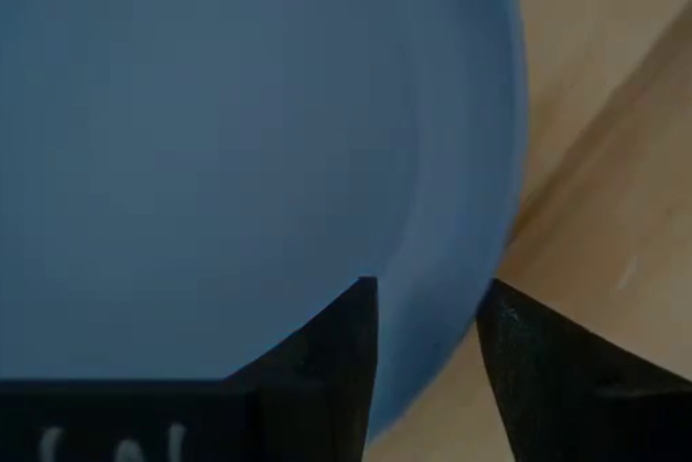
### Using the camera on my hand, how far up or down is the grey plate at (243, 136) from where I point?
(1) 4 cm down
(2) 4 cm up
(2)

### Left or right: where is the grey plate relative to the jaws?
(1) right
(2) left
(2)

